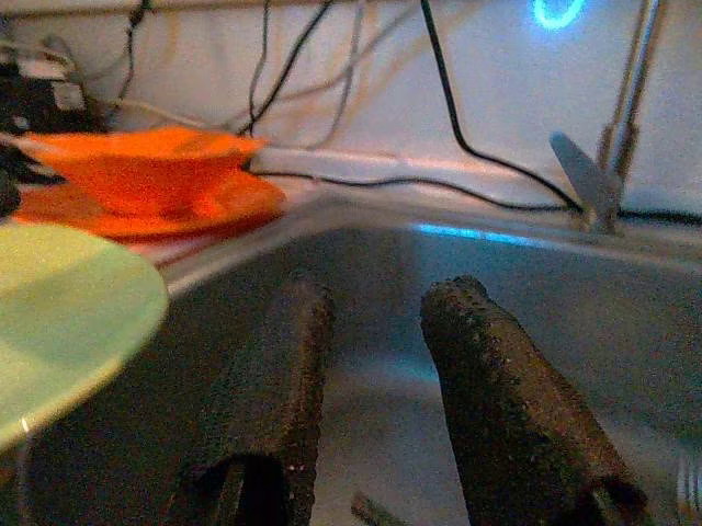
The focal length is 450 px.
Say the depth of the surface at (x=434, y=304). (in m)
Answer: 0.096 m.
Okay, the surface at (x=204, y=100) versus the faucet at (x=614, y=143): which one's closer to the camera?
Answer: The faucet at (x=614, y=143).
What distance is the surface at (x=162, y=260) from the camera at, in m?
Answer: 0.297 m.
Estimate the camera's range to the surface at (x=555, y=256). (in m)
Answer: 0.364 m.
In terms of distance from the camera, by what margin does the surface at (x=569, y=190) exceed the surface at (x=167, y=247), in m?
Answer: 0.097 m.
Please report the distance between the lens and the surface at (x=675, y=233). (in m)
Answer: 0.379 m.
